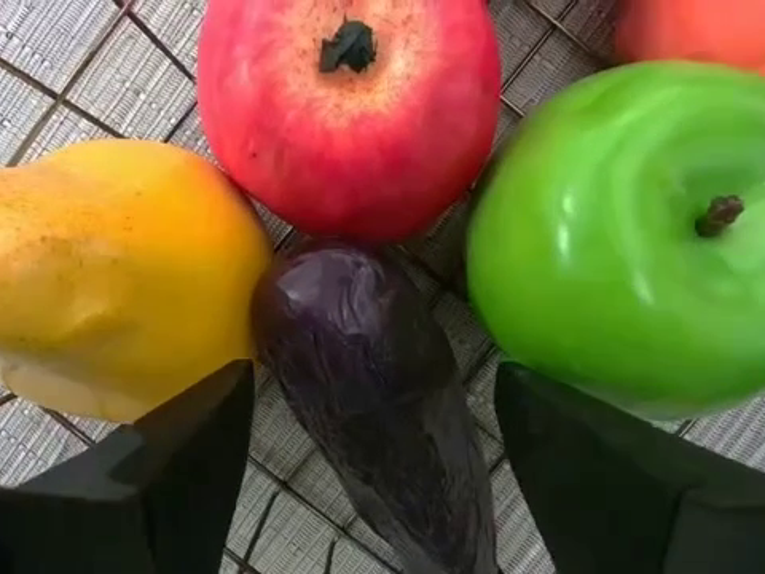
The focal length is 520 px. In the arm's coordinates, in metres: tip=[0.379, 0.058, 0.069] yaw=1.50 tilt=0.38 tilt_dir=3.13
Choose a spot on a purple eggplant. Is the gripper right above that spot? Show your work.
Purple eggplant: pixel (372, 383)
Going straight down, the gripper lands at: (377, 381)
Offset right in the image: about -0.001 m
Offset up in the image: about 0.001 m
Image right, in the arm's axes = (cos(yaw), sin(yaw)) = (cos(1.50), sin(1.50)) = (0.071, 0.997)
Image up, in the arm's axes = (-sin(yaw), cos(yaw)) = (-0.997, 0.071)
Move = offset right * image right + offset up * image up = -0.001 * (0.071, 0.997) + 0.001 * (-0.997, 0.071) = (-0.001, -0.001) m
New position = tip + move = (0.379, 0.058) + (-0.001, -0.001) = (0.378, 0.057) m
Distance to move = sqrt((-0.001)^2 + (-0.001)^2) = 0.001 m
Lined up (within 0.02 m)? 0.001 < 0.02, so yes
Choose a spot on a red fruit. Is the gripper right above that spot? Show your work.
Red fruit: pixel (349, 104)
Going straight down, the gripper lands at: (377, 381)
Offset right in the image: about -0.005 m
Offset up in the image: about 0.055 m
Image right, in the arm's axes = (cos(yaw), sin(yaw)) = (cos(1.50), sin(1.50)) = (0.071, 0.997)
Image up, in the arm's axes = (-sin(yaw), cos(yaw)) = (-0.997, 0.071)
Move = offset right * image right + offset up * image up = -0.005 * (0.071, 0.997) + 0.055 * (-0.997, 0.071) = (-0.055, -0.001) m
New position = tip + move = (0.379, 0.058) + (-0.055, -0.001) = (0.324, 0.057) m
Distance to move = sqrt((-0.055)^2 + (-0.001)^2) = 0.055 m
Lined up (within 0.02 m)? 0.055 >= 0.02, so no
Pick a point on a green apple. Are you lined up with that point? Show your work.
Green apple: pixel (644, 224)
Going straight down, the gripper lands at: (377, 381)
Offset right in the image: about 0.046 m
Offset up in the image: about 0.030 m
Image right, in the arm's axes = (cos(yaw), sin(yaw)) = (cos(1.50), sin(1.50)) = (0.071, 0.997)
Image up, in the arm's axes = (-sin(yaw), cos(yaw)) = (-0.997, 0.071)
Move = offset right * image right + offset up * image up = 0.046 * (0.071, 0.997) + 0.030 * (-0.997, 0.071) = (-0.027, 0.048) m
New position = tip + move = (0.379, 0.058) + (-0.027, 0.048) = (0.352, 0.106) m
Distance to move = sqrt((-0.027)^2 + 0.048^2) = 0.055 m
Lined up (within 0.02 m)? 0.055 >= 0.02, so no
